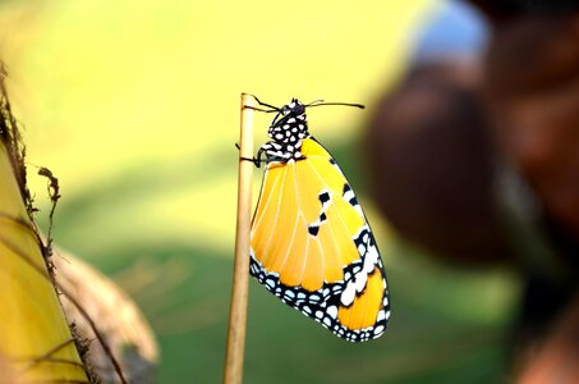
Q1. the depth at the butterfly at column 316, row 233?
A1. 32.7 cm

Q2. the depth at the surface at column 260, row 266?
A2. 32.4 cm

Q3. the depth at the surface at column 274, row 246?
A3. 32.4 cm

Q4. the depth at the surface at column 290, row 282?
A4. 32.5 cm

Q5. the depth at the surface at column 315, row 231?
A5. 32.7 cm

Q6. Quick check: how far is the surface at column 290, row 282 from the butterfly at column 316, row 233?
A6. 1.0 cm

